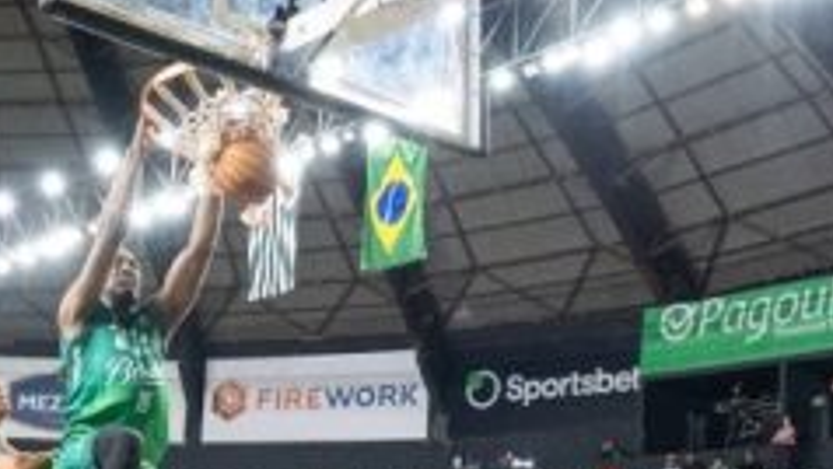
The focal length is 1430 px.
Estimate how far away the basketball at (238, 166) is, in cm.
517.6
